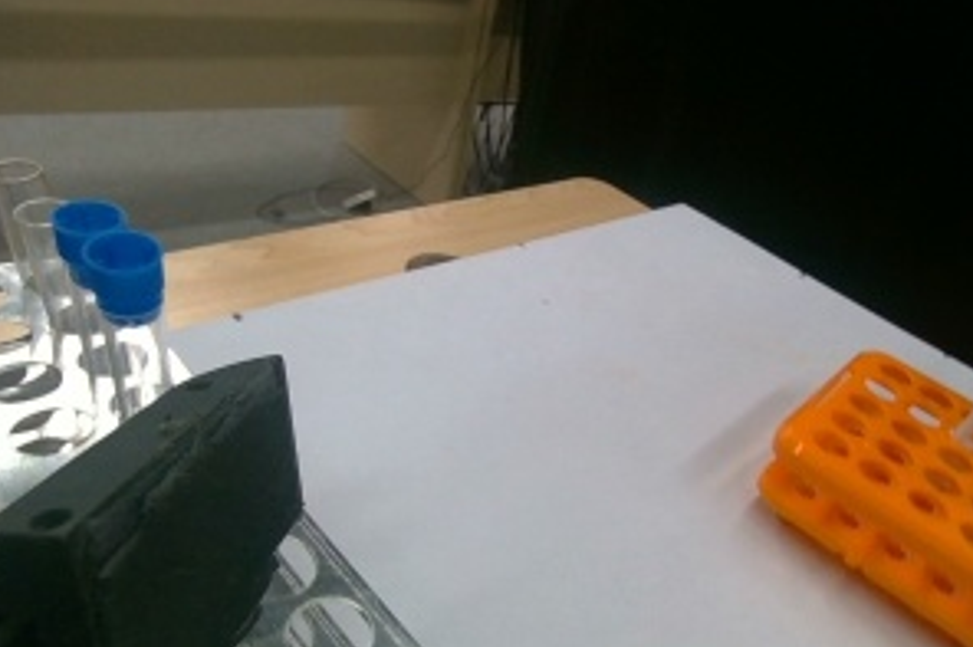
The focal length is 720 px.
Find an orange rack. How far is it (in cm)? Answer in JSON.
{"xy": [876, 481], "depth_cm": 30.8}
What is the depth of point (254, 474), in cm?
7.8
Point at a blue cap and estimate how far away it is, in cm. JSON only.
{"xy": [123, 274], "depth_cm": 16.1}
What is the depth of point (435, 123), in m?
1.891
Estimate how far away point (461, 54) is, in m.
1.761
